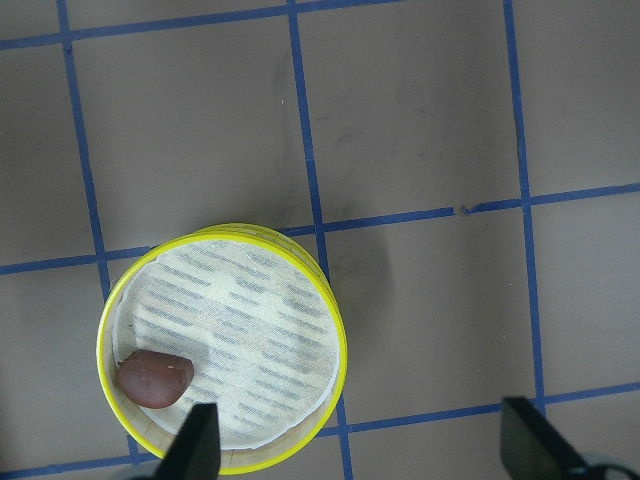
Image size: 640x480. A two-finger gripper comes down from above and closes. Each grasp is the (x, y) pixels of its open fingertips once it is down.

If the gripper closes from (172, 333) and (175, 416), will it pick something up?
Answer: Yes

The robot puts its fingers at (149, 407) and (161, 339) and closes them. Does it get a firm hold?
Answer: Yes

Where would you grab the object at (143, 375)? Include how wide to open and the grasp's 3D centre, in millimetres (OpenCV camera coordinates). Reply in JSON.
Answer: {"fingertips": [[122, 343], [196, 398]], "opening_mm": 86, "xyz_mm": [-156, 126, 432]}

